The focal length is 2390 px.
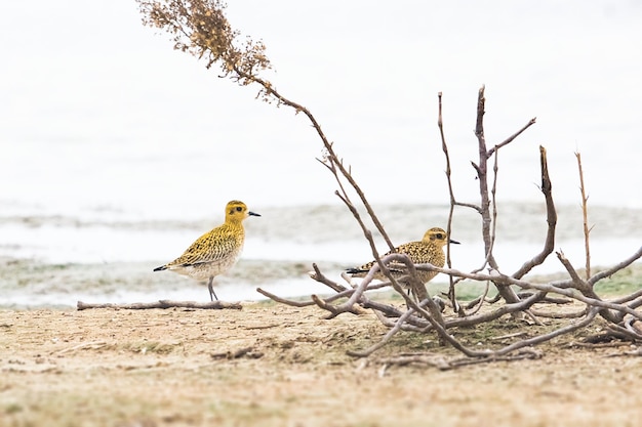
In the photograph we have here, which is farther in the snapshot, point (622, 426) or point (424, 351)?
point (424, 351)

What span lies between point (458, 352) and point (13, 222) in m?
18.8

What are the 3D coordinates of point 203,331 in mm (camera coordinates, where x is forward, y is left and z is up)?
(13453, 662, -665)

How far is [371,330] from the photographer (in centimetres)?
1259

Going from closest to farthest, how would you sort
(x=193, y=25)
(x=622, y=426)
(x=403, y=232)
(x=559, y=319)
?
1. (x=622, y=426)
2. (x=193, y=25)
3. (x=559, y=319)
4. (x=403, y=232)

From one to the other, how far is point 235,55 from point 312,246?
1538 centimetres

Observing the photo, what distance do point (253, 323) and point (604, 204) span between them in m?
16.3

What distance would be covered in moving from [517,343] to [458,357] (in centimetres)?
29

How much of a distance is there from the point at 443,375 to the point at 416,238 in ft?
53.0

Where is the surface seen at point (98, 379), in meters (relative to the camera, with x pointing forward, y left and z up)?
(10.12, 0.94, -0.70)

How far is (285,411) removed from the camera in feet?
27.5

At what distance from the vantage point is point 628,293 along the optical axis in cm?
1759

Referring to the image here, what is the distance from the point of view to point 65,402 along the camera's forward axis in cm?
859

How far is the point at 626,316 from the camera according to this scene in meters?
12.3

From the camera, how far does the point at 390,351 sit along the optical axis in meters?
11.4

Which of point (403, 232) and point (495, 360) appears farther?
point (403, 232)

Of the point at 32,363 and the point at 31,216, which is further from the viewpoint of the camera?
the point at 31,216

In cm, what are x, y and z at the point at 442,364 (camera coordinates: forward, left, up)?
(1023, -52, -65)

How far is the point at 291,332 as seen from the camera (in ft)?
42.4

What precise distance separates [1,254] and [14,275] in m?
2.42

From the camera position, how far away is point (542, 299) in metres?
11.9

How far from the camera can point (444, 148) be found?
11.0 metres

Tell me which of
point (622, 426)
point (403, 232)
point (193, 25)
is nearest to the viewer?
point (622, 426)
